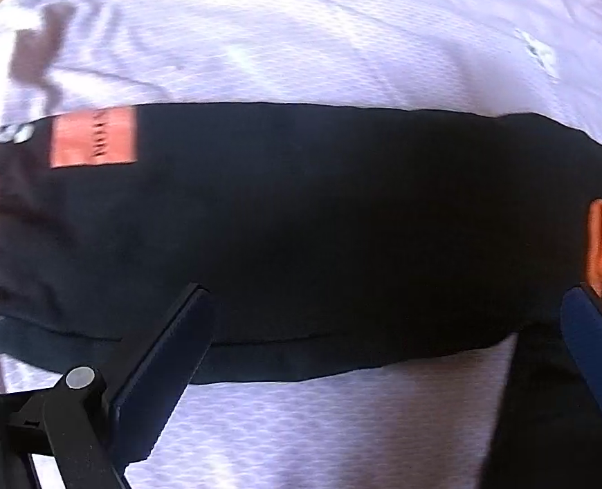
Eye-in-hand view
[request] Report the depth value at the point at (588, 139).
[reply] 0.254 m.
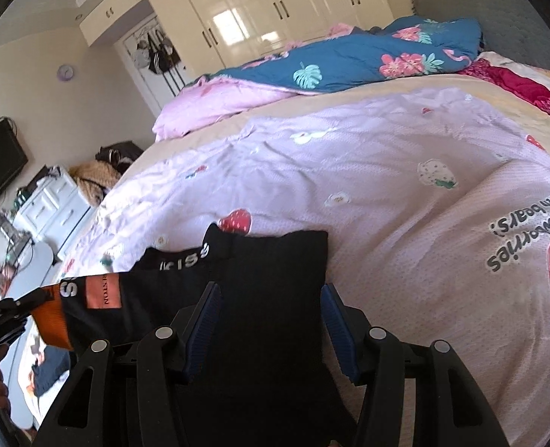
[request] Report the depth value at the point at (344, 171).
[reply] 0.328 m.
